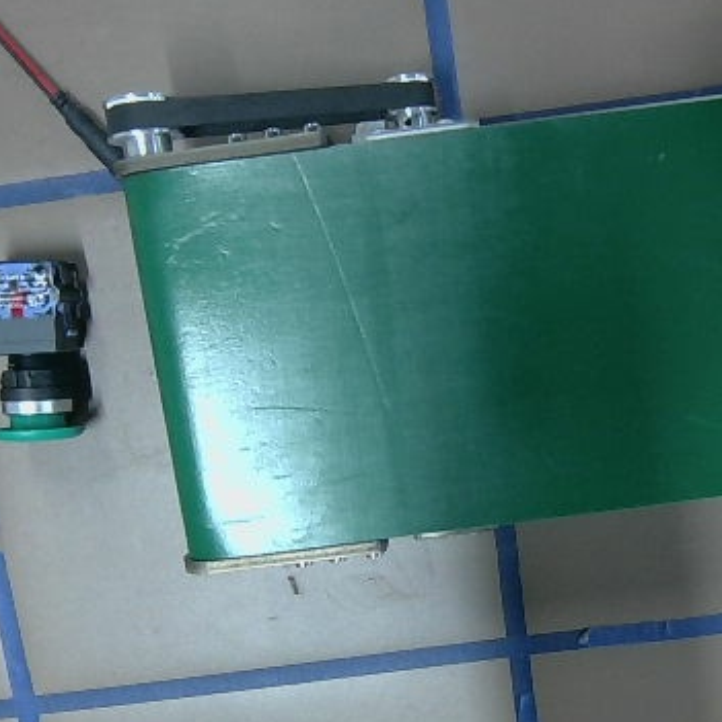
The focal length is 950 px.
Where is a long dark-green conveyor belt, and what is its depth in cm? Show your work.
Location: (632, 293)
Opposite edges: (569, 115), (590, 510)
Apparent size = sqrt((590 - 569)**2 + (510 - 115)**2) = 396 px
Real size ~ 14.7 cm
Distance = focal length * real size / apparent size = 950 * 14.7 / 396 = 35.3 cm
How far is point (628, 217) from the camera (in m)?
0.352
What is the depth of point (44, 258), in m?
0.431
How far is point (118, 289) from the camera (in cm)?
43.2
